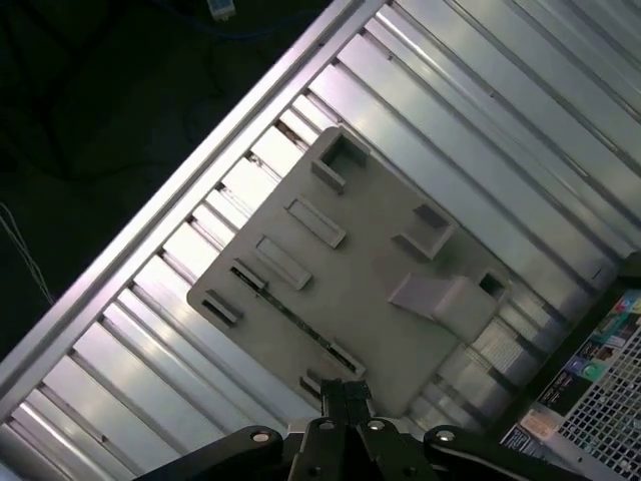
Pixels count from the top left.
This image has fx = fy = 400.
the grey fixture plate near (351, 291) further than 10 cm from cam yes
Give me the range from the camera to the thin dark strip near (291, 314). Report lengths in centimeters. Round it. 35
Estimate the camera's range to the spot at pixel (139, 56). Report lengths in centimeters. Round it. 116
Length of the straight line joining the thin dark strip near (291, 314) and the spot at pixel (139, 56), in centimeters? Round it. 114
